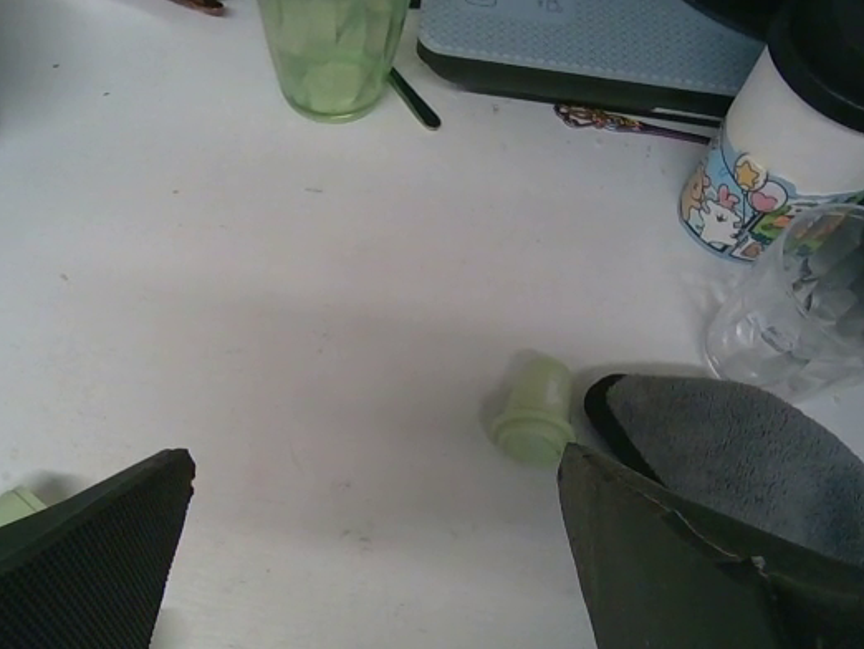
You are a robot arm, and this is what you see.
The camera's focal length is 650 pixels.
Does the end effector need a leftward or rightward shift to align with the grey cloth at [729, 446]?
right
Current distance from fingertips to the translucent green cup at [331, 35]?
about 247 millimeters
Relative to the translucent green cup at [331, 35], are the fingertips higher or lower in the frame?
lower
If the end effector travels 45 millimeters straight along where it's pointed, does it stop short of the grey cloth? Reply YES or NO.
YES
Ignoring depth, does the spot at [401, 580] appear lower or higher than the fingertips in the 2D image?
lower
